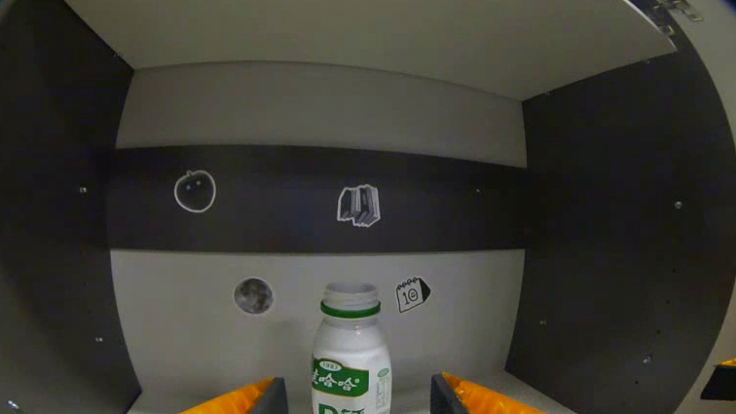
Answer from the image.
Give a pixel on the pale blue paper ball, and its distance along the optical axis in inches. Pale blue paper ball not found.
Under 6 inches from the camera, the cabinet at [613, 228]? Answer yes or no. No.
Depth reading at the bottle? 6.5 inches.
